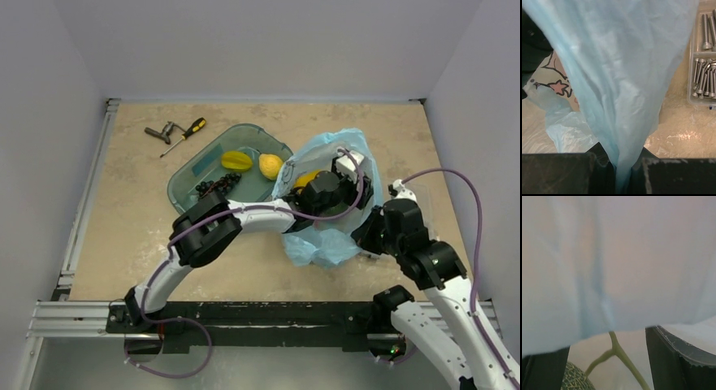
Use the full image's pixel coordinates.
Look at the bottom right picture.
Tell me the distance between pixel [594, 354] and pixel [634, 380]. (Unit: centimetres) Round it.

~7 cm

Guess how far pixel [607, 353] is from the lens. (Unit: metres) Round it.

~0.26 m

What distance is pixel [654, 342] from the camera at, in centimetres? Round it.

~11 cm

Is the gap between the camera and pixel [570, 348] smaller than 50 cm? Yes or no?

yes

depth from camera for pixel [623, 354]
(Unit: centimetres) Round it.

~27 cm

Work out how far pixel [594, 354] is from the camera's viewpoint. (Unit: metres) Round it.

~0.26 m

